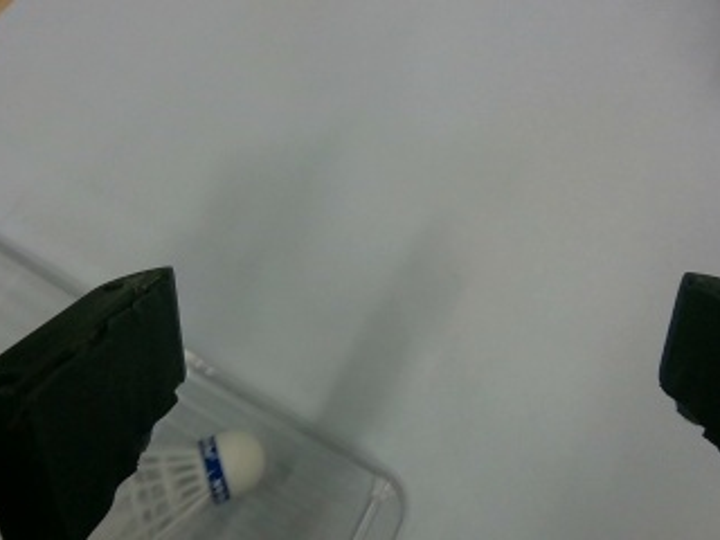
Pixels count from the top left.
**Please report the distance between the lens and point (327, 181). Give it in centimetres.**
Point (327, 181) sits about 25.2 centimetres away.

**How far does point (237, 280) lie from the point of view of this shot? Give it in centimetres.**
Approximately 23.7 centimetres.

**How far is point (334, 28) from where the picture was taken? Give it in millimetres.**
Point (334, 28) sits about 279 millimetres away.

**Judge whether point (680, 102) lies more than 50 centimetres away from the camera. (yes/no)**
No

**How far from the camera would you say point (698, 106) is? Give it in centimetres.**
It's about 27.1 centimetres away.

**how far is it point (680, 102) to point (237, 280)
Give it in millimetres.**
Approximately 265 millimetres.

